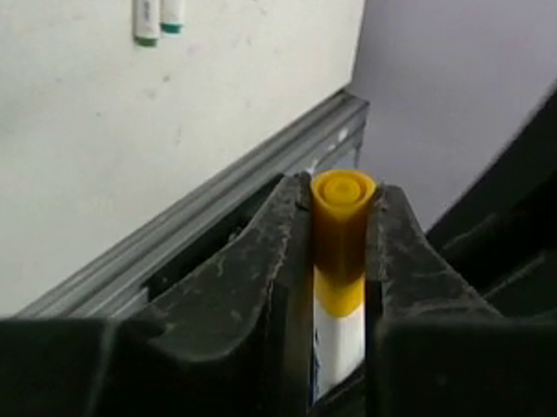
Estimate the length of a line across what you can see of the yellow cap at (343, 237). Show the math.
Actual size ≈ 2.8 cm
Endpoints: (343, 170), (343, 316)
Apparent size = 316 − 170 = 146 px
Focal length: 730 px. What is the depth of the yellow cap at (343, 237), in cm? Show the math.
Depth = focal length × actual size ÷ apparent size = 730 × 2.8 ÷ 146 = 14.0 cm
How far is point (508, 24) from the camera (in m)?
0.760
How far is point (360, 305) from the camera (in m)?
0.085
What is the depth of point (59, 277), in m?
0.433
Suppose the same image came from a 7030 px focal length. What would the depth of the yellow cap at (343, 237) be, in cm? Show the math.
Depth = focal length × actual size ÷ apparent size = 7030 × 2.8 ÷ 146 = 134.8 cm
